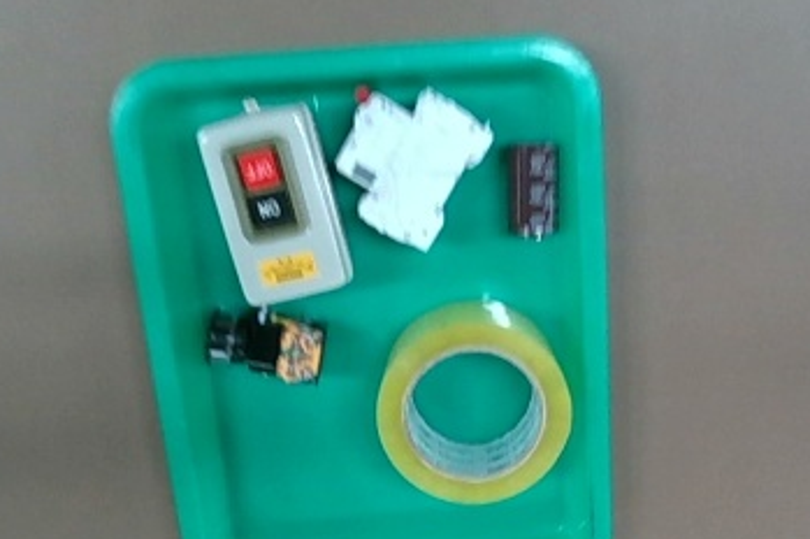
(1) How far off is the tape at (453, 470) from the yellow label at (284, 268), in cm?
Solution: About 15.5 cm.
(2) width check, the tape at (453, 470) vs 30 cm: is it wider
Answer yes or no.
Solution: No.
